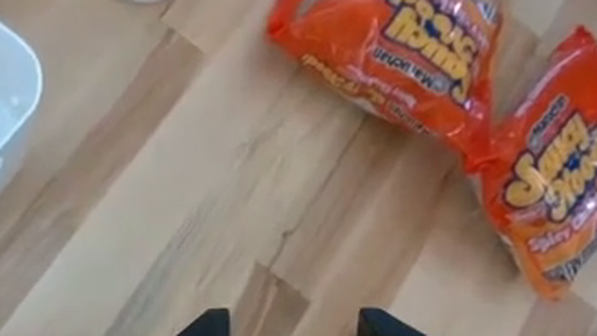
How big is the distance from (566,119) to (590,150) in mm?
27

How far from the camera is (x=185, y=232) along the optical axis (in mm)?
328

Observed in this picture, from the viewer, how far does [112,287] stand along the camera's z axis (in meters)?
0.305

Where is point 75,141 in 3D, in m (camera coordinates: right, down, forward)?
(-0.123, -0.015, 0.319)

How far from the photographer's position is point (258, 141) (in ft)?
1.180

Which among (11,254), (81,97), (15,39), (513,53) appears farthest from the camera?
(513,53)

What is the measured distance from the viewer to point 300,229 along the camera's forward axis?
1.162 feet

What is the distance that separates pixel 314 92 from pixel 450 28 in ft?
0.287

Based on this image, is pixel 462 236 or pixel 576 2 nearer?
pixel 462 236

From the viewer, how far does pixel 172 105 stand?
1.133 feet

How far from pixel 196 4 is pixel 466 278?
242 millimetres

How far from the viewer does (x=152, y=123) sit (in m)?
0.338

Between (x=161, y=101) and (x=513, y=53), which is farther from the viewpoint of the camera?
(x=513, y=53)

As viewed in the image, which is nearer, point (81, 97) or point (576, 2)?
point (81, 97)

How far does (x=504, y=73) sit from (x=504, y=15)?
0.046 meters

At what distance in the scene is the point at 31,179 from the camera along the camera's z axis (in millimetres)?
304

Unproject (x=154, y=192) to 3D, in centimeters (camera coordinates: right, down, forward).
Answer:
(-8.2, 1.4, 32.7)

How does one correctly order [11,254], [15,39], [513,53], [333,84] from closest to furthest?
[15,39], [11,254], [333,84], [513,53]

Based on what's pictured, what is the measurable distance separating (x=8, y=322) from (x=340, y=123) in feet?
0.745

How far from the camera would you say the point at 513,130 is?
1.168 ft

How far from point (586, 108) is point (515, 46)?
0.089m

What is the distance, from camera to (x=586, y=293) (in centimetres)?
42.0

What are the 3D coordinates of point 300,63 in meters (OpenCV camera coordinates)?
(0.000, -0.065, 0.385)
